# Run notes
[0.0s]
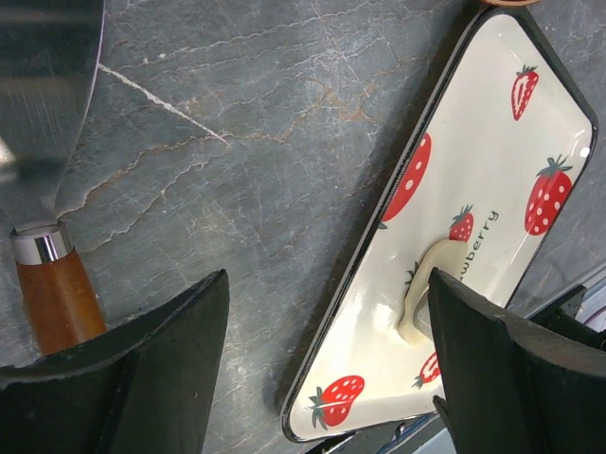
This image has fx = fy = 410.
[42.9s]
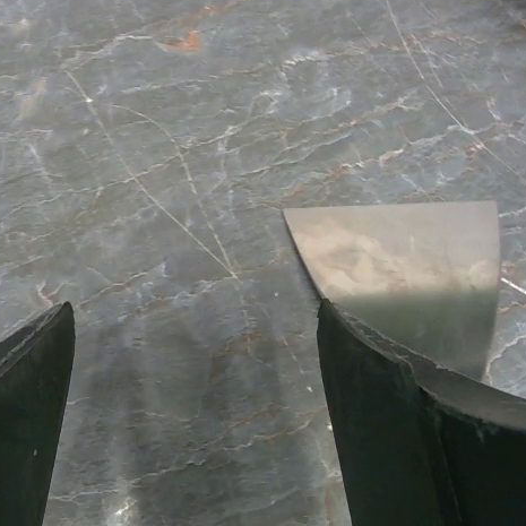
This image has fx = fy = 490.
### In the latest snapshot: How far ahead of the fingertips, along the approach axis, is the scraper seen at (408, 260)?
4.2 cm

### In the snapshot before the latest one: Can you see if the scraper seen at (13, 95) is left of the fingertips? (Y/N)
Y

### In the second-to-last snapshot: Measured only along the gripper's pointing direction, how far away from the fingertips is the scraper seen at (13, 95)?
4.7 cm

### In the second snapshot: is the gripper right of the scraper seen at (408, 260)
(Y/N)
N

